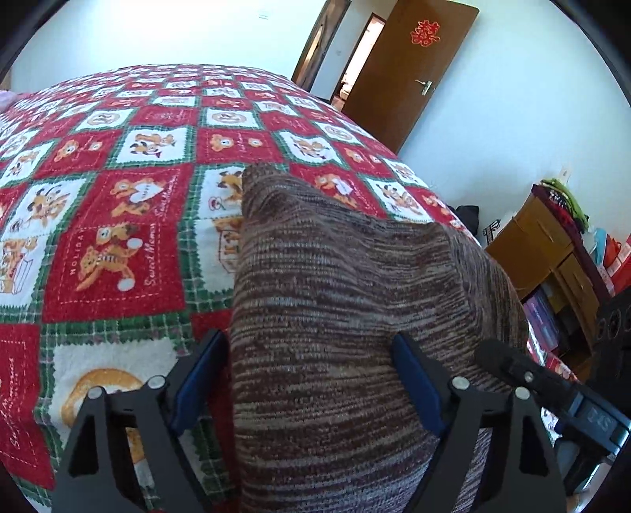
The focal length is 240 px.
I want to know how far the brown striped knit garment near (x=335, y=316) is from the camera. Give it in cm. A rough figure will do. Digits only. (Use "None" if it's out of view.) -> 11
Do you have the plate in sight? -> No.
